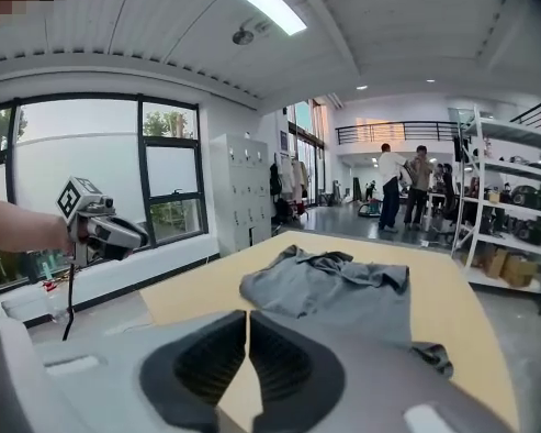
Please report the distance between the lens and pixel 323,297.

approximately 0.41 m

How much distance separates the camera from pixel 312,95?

approximately 2.56 m

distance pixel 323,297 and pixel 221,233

approximately 2.26 m

